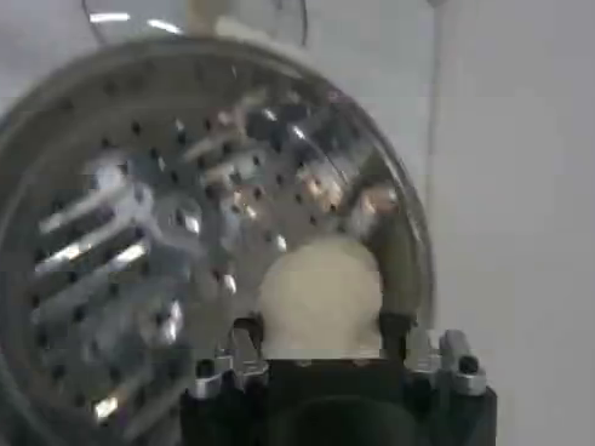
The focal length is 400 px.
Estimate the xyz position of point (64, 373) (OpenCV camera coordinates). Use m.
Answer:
(-0.147, 0.095, 0.254)

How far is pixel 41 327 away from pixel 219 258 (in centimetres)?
12.3

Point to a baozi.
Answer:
[320, 297]

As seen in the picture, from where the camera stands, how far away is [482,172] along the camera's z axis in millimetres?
552

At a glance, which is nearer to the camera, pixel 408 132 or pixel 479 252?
pixel 479 252

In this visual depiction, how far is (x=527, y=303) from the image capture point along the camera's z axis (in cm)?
43.7

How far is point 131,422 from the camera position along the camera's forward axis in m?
0.26

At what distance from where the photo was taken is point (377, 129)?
1.005 ft

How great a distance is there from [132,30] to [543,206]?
0.52 m

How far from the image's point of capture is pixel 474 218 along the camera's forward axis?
1.780ft

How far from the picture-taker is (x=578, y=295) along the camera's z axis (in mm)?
389

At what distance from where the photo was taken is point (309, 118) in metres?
0.33

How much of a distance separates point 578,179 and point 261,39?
362 mm

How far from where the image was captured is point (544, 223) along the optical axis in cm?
44.6

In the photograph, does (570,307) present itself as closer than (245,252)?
No

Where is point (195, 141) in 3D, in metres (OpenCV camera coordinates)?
(-0.080, -0.065, 0.321)

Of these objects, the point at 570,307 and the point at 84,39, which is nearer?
the point at 570,307

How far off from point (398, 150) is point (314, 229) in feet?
1.00
